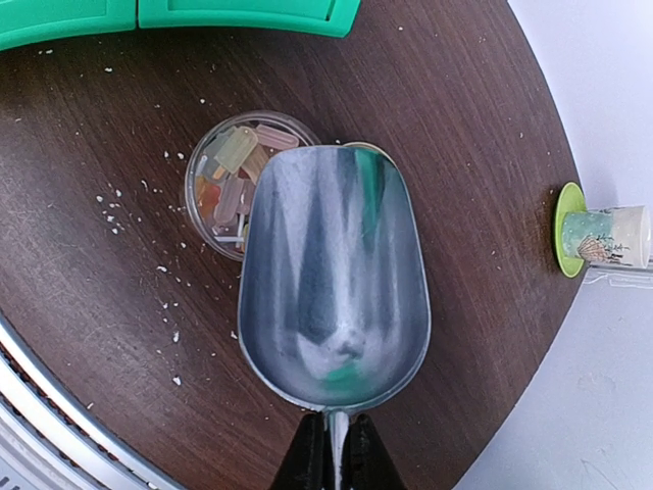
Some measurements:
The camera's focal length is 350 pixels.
the spot at (238, 74) depth from viewpoint (centimetres): 23
Euclidean the spot at (233, 33)–the spot at (532, 328) (centimetres): 51
far object the spot at (233, 33) vs the spot at (383, 194): spot at (233, 33)
the spot at (190, 54) distance to camera (centimetres): 21
the spot at (238, 74) distance from the spot at (317, 160) (centimetres): 15
farther item, the spot at (206, 217) vs the spot at (317, 160): spot at (206, 217)
